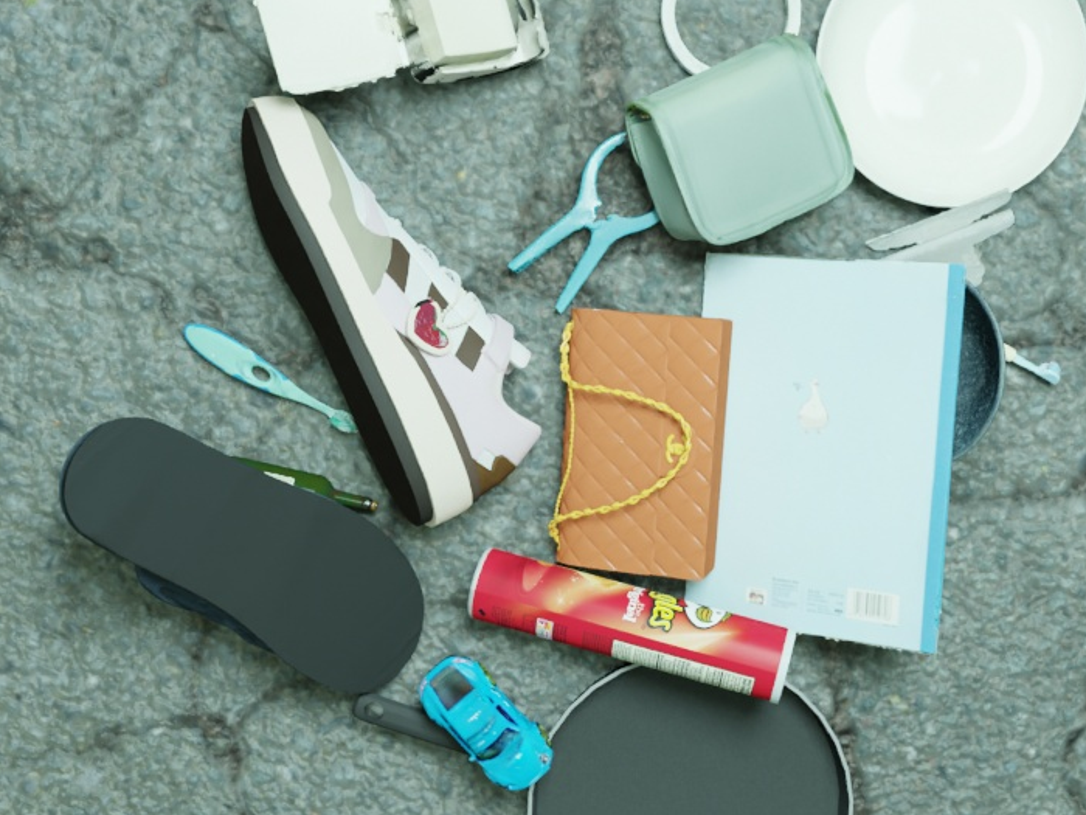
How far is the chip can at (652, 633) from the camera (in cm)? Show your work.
Edges: (472, 579), (789, 666)
Physical size parallel to the image plane: about 22.0 cm
Apparent size = sqrt((789 - 472)^2 + (666 - 579)^2) = 329 px
Focal length: about 1420 px
Distance from the camera = focal length * physical size / apparent size = 1420 * 22.0 / 329 = 95.0 cm
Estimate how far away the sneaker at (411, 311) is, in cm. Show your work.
Edges: (256, 97), (465, 512)
Physical size parallel to the image plane: about 30.2 cm
Apparent size = sqrt((465 - 256)^2 + (512 - 97)^2) = 465 px
Distance from the camera = focal length * physical size / apparent size = 1420 * 30.2 / 465 = 92.2 cm
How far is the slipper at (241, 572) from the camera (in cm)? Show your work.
Edges: (68, 457), (418, 643)
Physical size parallel to the image plane: about 26.0 cm
Apparent size = sqrt((418 - 68)^2 + (643 - 457)^2) = 396 px
Distance from the camera = focal length * physical size / apparent size = 1420 * 26.0 / 396 = 93.2 cm
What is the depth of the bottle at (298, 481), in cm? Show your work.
Edges: (237, 456), (376, 512)
Physical size parallel to the image plane: about 10.2 cm
Apparent size = sqrt((376 - 237)^2 + (512 - 456)^2) = 150 px
Distance from the camera = focal length * physical size / apparent size = 1420 * 10.2 / 150 = 96.6 cm
